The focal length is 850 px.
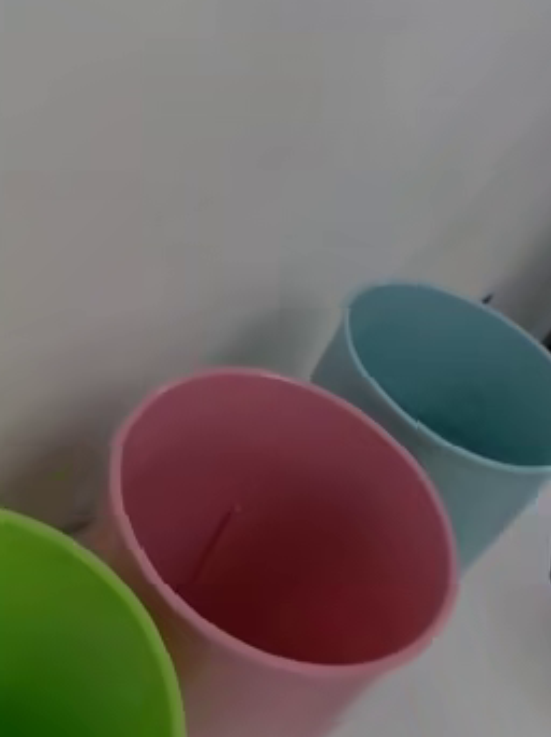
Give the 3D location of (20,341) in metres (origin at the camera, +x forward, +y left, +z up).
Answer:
(0.412, 0.126, 0.013)

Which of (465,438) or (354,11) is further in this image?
(465,438)

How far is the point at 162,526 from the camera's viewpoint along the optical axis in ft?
1.61

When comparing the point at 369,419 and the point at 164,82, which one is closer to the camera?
the point at 164,82

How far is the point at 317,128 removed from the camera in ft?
1.62

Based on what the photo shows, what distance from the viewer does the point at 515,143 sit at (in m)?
0.78

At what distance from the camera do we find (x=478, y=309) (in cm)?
58.3

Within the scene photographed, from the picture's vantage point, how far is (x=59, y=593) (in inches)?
13.00

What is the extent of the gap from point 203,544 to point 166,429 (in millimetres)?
123

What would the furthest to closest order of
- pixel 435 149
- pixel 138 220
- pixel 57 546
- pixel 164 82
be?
pixel 435 149
pixel 138 220
pixel 164 82
pixel 57 546

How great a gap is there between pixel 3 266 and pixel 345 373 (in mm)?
205

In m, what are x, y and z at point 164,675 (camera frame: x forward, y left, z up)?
(0.299, 0.039, -0.106)

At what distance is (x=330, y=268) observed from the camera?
0.63m

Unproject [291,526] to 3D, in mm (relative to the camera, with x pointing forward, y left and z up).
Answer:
(496, -9, -91)

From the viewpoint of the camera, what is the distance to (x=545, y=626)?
70.4 centimetres

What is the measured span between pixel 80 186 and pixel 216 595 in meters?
0.28

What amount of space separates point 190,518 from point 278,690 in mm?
180

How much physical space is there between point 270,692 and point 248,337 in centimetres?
30.2

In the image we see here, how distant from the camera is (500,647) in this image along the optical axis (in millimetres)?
668

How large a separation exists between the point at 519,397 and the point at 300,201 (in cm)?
20.0

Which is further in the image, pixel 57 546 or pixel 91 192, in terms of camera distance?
pixel 91 192

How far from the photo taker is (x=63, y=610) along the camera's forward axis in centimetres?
33.3

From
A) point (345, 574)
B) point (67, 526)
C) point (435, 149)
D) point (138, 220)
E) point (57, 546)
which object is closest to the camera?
point (57, 546)
